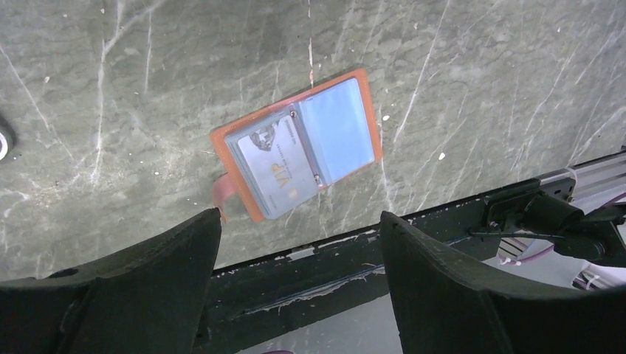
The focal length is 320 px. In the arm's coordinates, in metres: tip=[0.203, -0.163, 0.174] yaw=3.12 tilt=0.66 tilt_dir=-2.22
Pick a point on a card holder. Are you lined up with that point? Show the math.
Card holder: at (296, 145)
Where the gripper would land if lowered vertically: (234, 142)
Error right in the picture ≈ 0.058 m
Error up in the picture ≈ -0.009 m
Picture right, in the arm's axes = (cos(yaw), sin(yaw)) = (cos(3.12), sin(3.12)) = (-1.000, 0.022)
Picture up, in the arm's axes = (-sin(yaw), cos(yaw)) = (-0.022, -1.000)
Move = error right * picture right + error up * picture up = 0.058 * (-1.000, 0.022) + (-0.009) * (-0.022, -1.000) = (-0.058, 0.010) m
New position = tip + move = (0.203, -0.163) + (-0.058, 0.010) = (0.145, -0.153) m
Distance to move = sqrt((-0.058)^2 + 0.010^2) = 0.059 m
Lined up (within 0.02 m)? 0.059 >= 0.02, so no
